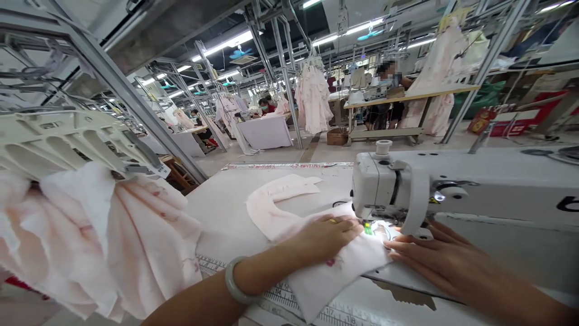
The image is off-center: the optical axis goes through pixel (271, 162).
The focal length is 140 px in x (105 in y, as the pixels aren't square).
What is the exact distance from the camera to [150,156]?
0.208 metres

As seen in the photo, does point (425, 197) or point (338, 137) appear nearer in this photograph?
point (425, 197)

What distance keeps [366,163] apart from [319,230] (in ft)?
0.594

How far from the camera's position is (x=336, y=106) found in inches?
116.30

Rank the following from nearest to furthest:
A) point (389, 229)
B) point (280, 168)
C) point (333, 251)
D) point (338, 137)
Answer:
1. point (333, 251)
2. point (389, 229)
3. point (280, 168)
4. point (338, 137)

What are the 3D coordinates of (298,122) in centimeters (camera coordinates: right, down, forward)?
(56.0, -110.5, 295.7)

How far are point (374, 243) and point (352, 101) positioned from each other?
2080 mm

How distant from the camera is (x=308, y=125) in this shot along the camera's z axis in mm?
2213

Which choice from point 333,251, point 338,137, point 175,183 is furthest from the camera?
point 338,137

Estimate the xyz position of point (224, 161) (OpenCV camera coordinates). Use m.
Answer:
(-1.123, -0.015, 3.353)

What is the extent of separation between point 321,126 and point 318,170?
190.9 centimetres

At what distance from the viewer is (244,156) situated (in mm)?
2959

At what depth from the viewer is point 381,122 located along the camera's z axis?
2383 millimetres

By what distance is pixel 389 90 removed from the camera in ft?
5.577

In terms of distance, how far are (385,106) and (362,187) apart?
2839mm

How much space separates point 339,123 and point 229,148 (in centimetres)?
287.6

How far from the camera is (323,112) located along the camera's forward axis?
2115mm

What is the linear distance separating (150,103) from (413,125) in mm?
5130

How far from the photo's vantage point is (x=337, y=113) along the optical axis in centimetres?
322.8

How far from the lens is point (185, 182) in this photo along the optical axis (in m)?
1.591

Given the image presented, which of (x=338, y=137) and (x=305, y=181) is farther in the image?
(x=338, y=137)

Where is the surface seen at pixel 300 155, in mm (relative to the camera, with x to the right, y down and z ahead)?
(466, -154, 2310)
